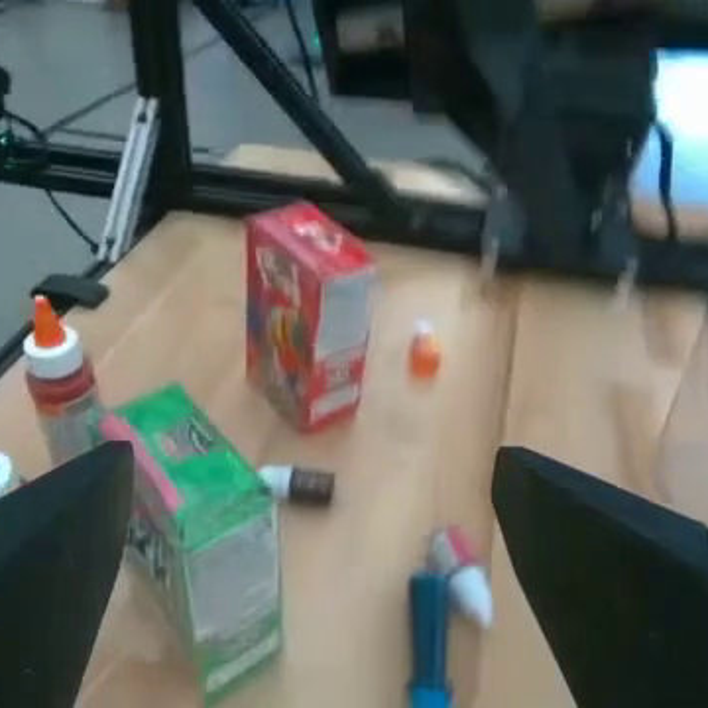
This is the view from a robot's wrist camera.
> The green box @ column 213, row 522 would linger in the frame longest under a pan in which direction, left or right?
left
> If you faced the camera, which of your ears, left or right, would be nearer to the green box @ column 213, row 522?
right
